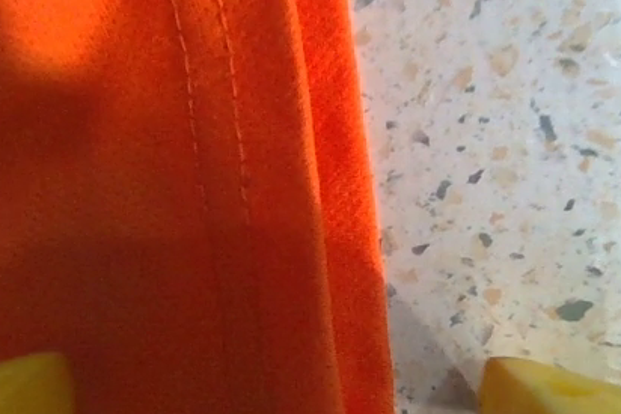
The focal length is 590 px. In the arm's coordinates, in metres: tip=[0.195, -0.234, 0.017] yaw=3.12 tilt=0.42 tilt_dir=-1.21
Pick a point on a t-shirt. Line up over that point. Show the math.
T-shirt: at (238, 267)
Where the gripper would land: (274, 389)
Gap right in the picture ≈ -0.002 m
Gap up in the picture ≈ 0.022 m
Picture right, in the arm's axes = (cos(yaw), sin(yaw)) = (cos(3.12), sin(3.12)) = (-1.000, 0.022)
Picture up, in the arm's axes = (-sin(yaw), cos(yaw)) = (-0.022, -1.000)
Move = gap right × picture right + gap up × picture up = -0.002 × (-1.000, 0.022) + 0.022 × (-0.022, -1.000) = (0.002, -0.022) m
New position = tip + move = (0.195, -0.234) + (0.002, -0.022) = (0.197, -0.256) m
Distance to move = √(0.002² + (-0.022)²) = 0.022 m
Lined up before the move (within 0.02 m)? 0.022 ≥ 0.02, so no
